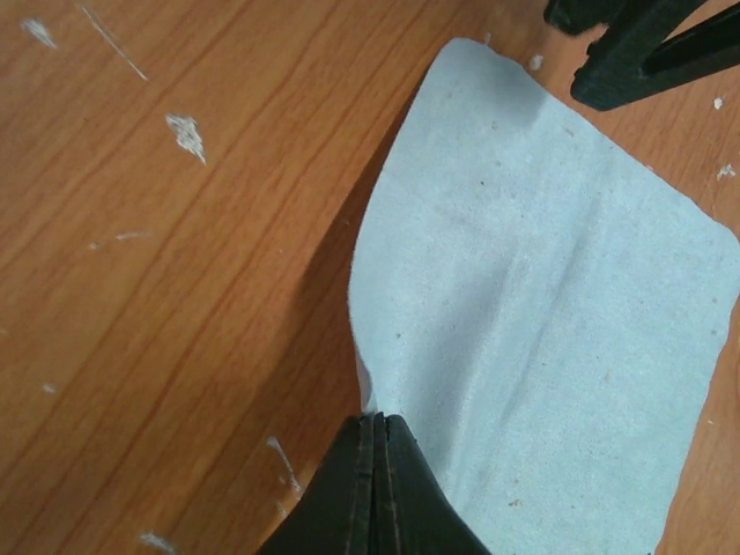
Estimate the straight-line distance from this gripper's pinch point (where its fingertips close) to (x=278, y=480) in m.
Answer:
0.03

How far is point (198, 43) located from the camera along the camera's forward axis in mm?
113

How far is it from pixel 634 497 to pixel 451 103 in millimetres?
132

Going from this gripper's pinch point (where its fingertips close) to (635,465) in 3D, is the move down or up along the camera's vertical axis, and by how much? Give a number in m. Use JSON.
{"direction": "down", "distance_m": 0.023}

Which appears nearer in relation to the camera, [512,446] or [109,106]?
[109,106]

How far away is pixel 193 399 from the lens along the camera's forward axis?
104 mm

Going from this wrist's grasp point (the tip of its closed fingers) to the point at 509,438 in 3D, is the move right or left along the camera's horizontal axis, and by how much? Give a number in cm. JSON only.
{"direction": "right", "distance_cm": 3.9}

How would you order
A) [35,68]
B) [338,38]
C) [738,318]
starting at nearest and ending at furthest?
1. [35,68]
2. [338,38]
3. [738,318]

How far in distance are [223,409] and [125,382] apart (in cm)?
2.2

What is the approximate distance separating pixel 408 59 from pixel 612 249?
0.285ft

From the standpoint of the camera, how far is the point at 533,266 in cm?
13.5

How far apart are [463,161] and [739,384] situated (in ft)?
0.41

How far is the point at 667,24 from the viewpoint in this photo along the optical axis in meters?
0.10

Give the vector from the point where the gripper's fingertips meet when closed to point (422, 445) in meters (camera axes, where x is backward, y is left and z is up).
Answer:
(-0.023, -0.013, -0.009)

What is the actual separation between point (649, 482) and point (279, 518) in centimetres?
11.4

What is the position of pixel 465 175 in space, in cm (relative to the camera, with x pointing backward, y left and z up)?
(-13.1, -2.9, 3.0)

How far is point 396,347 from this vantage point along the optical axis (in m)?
0.12

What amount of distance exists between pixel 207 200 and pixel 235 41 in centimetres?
4.3

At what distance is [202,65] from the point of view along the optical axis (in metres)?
0.11

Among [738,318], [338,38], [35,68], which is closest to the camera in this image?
[35,68]

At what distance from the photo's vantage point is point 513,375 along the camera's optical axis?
5.09 inches

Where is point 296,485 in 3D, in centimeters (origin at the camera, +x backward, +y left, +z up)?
(-10.9, 1.7, -5.0)

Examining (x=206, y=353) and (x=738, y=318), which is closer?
(x=206, y=353)

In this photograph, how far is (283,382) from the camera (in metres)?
0.11

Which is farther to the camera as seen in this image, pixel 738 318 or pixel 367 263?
pixel 738 318

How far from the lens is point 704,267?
15.4cm

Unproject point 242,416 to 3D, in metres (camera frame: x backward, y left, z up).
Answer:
(-0.107, 0.029, -0.033)
